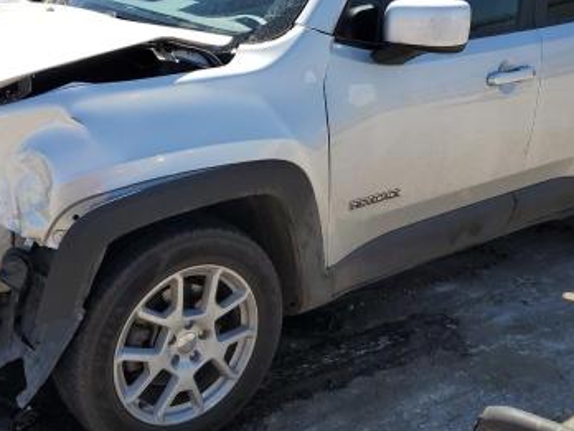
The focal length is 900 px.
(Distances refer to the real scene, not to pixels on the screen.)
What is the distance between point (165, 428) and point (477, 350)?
1.59 m

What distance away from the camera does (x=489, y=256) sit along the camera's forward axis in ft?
17.0

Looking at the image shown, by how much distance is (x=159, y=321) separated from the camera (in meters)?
3.05

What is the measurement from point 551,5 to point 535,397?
1789mm

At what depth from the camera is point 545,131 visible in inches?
168

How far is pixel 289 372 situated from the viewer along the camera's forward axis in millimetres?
3828

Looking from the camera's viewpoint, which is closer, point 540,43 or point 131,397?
point 131,397

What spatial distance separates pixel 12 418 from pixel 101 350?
55 cm

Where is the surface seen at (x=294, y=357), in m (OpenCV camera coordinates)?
(0.03, 0.61, 3.95)

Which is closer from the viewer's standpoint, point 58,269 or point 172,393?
point 58,269

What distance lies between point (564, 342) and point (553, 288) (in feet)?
2.05

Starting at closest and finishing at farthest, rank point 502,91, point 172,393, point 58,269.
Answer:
1. point 58,269
2. point 172,393
3. point 502,91

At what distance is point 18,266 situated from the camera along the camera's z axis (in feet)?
9.06

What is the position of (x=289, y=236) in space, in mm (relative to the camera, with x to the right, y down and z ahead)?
(8, 77, 3307)

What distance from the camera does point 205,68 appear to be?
311 centimetres

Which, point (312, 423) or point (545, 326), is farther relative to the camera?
point (545, 326)

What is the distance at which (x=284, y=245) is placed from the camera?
11.0ft

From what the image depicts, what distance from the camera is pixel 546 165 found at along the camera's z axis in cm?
440

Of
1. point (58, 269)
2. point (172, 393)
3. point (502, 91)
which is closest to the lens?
point (58, 269)

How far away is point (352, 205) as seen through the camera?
3.50m

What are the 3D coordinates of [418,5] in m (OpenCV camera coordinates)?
(0.47, -0.74, 3.20)

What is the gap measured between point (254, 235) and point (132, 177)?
705 mm

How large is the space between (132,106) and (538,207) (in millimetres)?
2346
